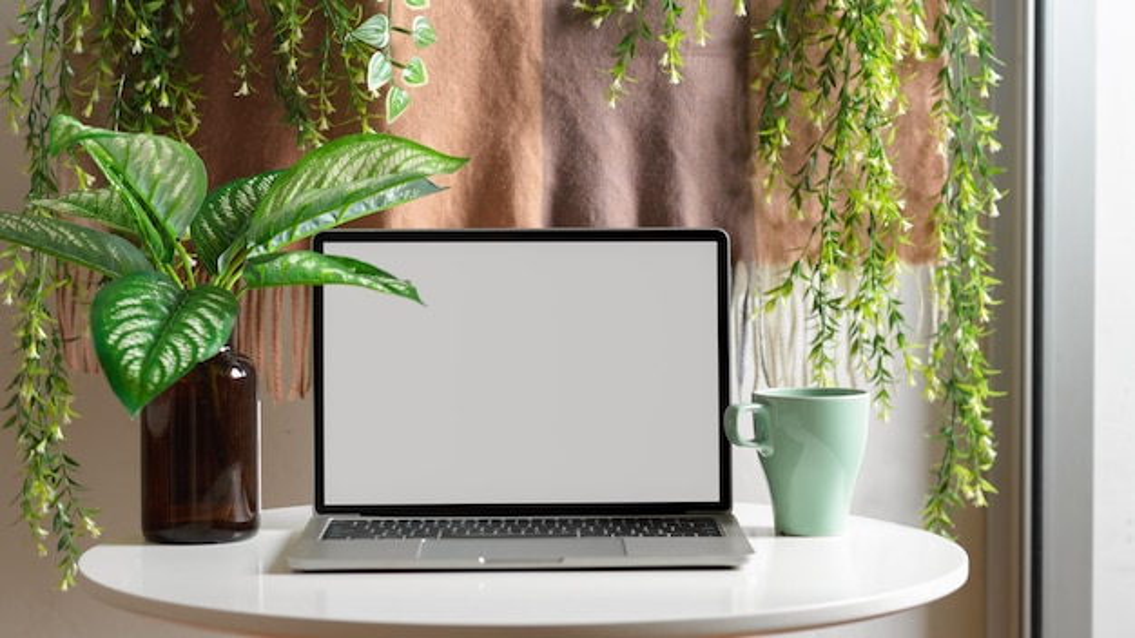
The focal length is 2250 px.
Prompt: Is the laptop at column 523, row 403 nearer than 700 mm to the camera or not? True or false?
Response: false

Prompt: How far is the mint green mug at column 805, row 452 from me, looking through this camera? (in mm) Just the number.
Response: 1580

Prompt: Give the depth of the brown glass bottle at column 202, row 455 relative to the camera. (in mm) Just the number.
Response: 1557

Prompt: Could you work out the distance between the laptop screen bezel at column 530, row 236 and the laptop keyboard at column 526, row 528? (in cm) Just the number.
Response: 21.5

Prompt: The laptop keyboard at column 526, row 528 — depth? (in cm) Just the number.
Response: 158.3

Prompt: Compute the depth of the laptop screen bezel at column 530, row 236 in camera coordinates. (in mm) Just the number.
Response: 1640

